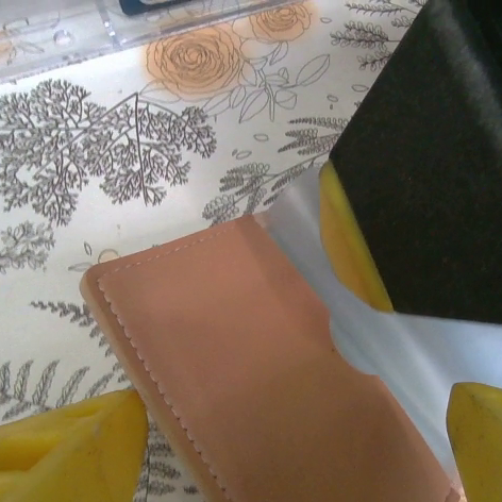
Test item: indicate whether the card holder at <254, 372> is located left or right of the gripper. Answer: Aligning the TCP with the card holder at <254, 372> requires a shift to the left.
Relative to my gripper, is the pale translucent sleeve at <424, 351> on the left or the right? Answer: In the photo, the pale translucent sleeve at <424, 351> is found to the right of the gripper.
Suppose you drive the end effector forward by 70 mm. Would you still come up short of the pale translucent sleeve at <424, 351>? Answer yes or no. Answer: no
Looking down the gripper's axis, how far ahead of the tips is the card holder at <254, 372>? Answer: Only counting the approach direction, the card holder at <254, 372> is forward of the fingertip plane by 16 mm.
